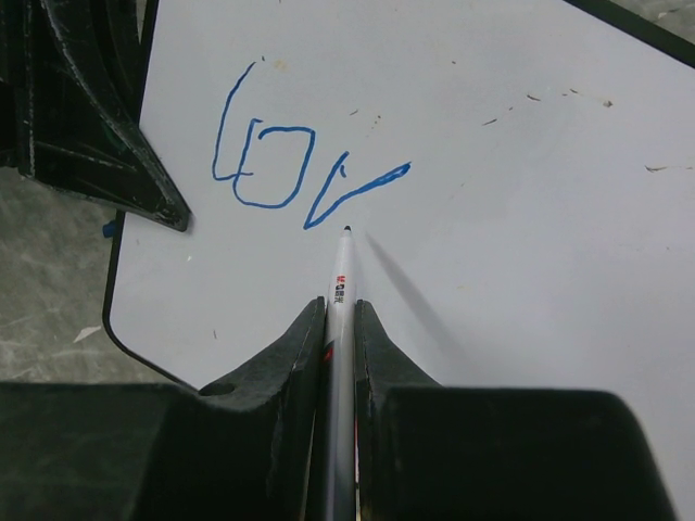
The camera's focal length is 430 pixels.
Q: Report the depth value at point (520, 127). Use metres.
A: 0.172 meters.
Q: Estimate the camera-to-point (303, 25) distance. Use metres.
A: 0.177 meters.
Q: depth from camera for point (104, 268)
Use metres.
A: 0.348 meters.
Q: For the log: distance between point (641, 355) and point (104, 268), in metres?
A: 0.374 meters.
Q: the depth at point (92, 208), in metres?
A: 0.356 meters.
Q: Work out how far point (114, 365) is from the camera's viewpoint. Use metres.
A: 0.337 meters.
